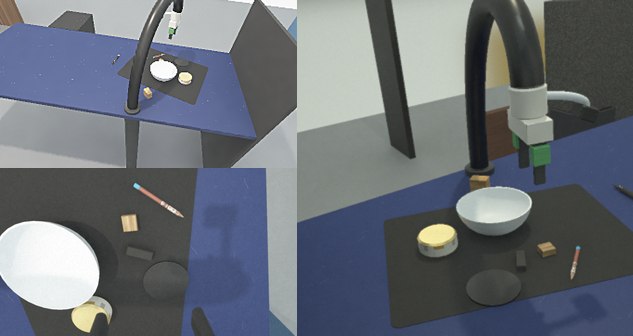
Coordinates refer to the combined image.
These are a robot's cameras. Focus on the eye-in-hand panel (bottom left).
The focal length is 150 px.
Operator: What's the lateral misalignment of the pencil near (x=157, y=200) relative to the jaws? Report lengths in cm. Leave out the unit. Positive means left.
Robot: -2.1
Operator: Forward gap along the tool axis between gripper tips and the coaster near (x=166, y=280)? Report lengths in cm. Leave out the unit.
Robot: 18.9
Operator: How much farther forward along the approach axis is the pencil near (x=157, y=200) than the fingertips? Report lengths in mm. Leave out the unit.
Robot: 190
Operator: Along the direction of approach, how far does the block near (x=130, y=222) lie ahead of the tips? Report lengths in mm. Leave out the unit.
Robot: 183
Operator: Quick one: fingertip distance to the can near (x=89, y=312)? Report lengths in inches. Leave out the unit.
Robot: 10.1
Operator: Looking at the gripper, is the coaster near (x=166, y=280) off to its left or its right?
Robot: right
